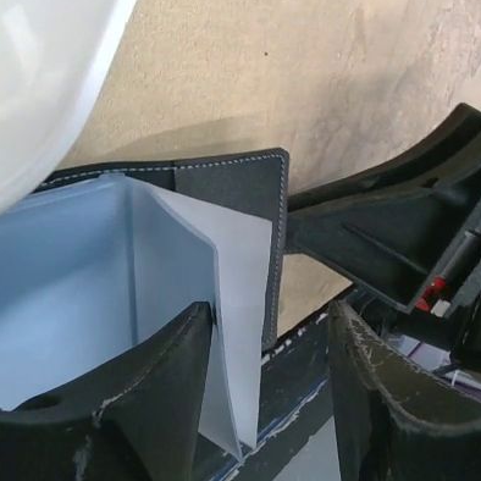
(1) How far away from the fingertips is the long white oblong tray at pixel (9,40) (inches)? Round it. Format: JSON
Solution: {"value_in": 4}
